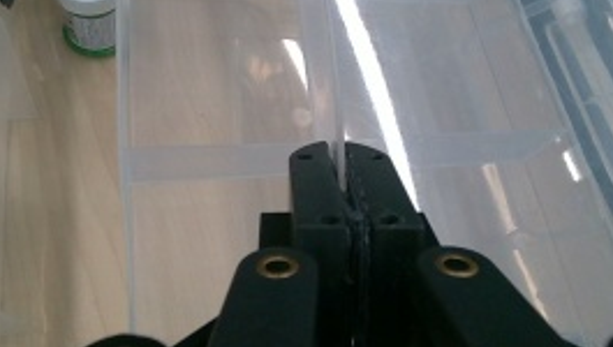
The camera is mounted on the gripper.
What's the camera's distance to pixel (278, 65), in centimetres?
About 35.0 centimetres.
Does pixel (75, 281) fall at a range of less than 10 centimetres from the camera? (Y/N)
N.
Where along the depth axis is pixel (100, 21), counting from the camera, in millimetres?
About 288 millimetres.
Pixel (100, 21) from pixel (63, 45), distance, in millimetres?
About 45 millimetres.
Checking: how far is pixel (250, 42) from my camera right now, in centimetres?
About 35.1 centimetres.
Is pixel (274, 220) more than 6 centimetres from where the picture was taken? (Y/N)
Y.
